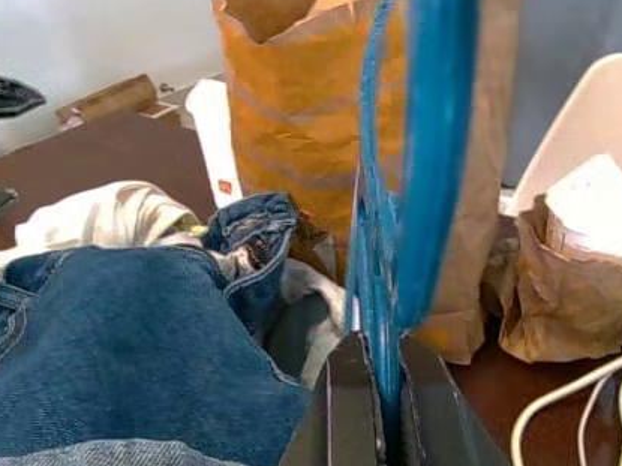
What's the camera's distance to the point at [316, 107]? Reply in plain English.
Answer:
Depth: 14.4 inches.
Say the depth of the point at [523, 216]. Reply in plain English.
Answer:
17.9 inches or so.
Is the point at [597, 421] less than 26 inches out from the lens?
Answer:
Yes.
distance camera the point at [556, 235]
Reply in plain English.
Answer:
Approximately 17.2 inches.
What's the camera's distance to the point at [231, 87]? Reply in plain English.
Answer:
Somewhere near 15.8 inches.
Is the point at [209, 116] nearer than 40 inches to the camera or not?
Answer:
Yes.
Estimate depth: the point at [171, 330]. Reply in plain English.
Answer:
About 11.2 inches from the camera.
